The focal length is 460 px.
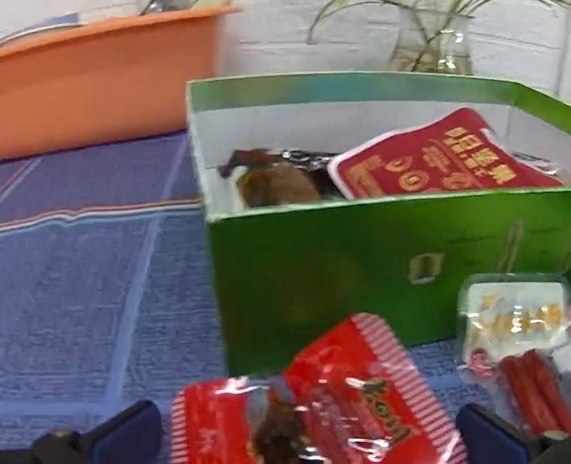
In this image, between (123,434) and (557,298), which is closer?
(123,434)

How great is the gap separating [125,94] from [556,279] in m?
0.37

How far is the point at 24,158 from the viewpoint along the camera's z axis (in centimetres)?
41.9

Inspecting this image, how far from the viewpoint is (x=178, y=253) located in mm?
244

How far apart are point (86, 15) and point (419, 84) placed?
490 mm

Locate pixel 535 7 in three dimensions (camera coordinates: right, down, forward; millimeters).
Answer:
(389, -381, 596)

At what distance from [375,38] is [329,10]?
0.08 m

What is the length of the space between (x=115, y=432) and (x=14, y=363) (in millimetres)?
101

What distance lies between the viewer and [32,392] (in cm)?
15.8

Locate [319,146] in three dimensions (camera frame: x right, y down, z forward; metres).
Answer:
(0.025, -0.065, 0.346)

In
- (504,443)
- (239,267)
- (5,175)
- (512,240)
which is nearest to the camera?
(504,443)

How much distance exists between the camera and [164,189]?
31.6cm

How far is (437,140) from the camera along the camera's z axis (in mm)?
251

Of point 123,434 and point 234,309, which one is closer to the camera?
point 123,434

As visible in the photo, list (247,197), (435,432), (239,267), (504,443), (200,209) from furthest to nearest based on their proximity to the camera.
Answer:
(200,209)
(247,197)
(239,267)
(435,432)
(504,443)

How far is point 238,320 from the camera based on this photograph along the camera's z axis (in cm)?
15.0

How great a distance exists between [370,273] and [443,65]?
456mm

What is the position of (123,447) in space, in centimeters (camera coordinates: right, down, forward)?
(-4.4, 5.6, 10.7)

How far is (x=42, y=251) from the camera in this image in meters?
0.25

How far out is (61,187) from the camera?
33.8 centimetres

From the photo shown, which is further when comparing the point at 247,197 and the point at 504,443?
the point at 247,197

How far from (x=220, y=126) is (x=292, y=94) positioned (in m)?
0.06

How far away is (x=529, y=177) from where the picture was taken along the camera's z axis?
214 mm
